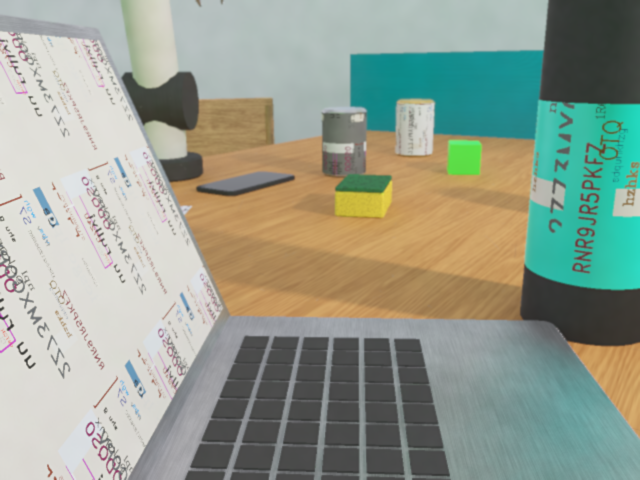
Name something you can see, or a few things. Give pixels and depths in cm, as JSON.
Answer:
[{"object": "sponge", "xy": [363, 196], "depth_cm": 71.9}, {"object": "phone", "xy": [245, 183], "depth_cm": 90.5}]

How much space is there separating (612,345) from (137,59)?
78.8 centimetres

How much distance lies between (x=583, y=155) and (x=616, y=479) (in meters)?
0.196

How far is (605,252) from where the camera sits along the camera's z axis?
37.5 cm

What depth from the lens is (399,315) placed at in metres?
0.444

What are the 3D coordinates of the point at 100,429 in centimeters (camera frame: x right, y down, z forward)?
(-8.6, 7.4, 23.3)

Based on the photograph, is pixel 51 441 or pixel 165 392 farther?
pixel 165 392

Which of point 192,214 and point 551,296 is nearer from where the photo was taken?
point 551,296

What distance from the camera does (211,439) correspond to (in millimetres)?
277

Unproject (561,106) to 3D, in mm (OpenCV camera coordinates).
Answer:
(150, -83, 372)

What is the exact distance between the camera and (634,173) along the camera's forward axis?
1.180 ft

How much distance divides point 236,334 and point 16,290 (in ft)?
0.610

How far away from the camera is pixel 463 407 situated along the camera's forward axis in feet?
0.992

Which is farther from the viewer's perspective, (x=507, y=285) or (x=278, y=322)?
(x=507, y=285)

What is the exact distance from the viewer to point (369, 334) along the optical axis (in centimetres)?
38.5

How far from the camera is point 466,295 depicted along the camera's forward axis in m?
0.481

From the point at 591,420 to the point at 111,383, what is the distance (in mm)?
224

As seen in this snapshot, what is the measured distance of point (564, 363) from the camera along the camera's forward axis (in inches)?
13.61
